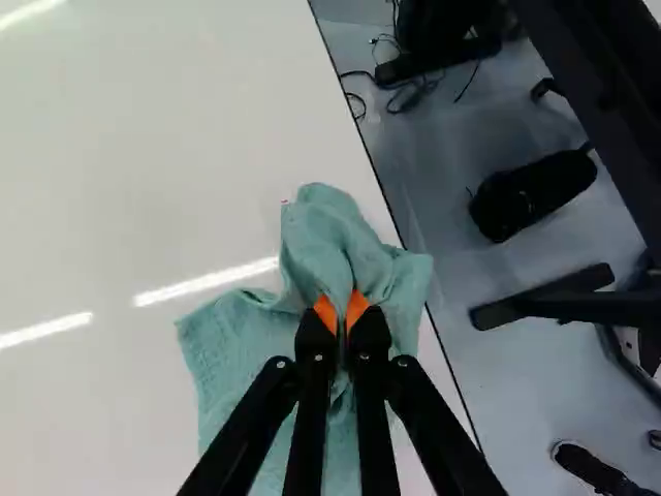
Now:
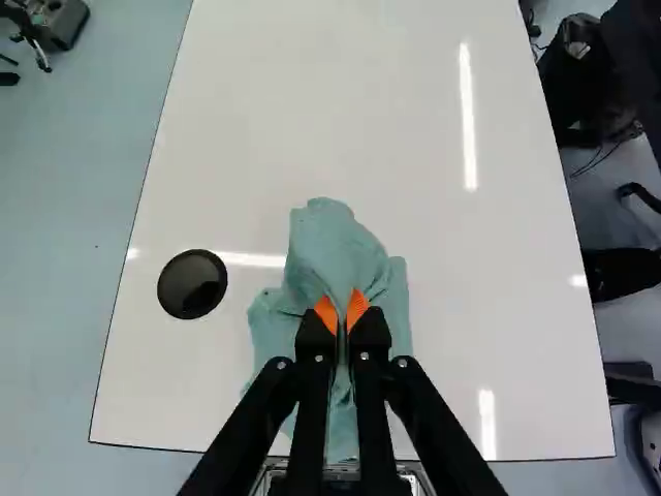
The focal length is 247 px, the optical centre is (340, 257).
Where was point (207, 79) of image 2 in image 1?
out of view
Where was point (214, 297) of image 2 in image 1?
out of view
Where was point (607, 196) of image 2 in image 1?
[523, 102]
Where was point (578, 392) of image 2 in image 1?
hidden
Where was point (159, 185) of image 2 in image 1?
out of view
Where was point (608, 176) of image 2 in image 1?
[519, 79]
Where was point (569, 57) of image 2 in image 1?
out of view
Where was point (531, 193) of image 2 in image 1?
[317, 178]
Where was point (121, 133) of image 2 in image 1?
out of view
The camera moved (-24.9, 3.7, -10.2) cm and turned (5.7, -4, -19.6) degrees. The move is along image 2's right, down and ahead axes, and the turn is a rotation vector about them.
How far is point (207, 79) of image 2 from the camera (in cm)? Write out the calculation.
Same point in image 1: out of view, so can't triangulate
Estimated depth ≈ 39.2 cm
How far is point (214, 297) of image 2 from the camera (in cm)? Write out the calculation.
Same point in image 1: out of view, so can't triangulate
Estimated depth ≈ 30.2 cm
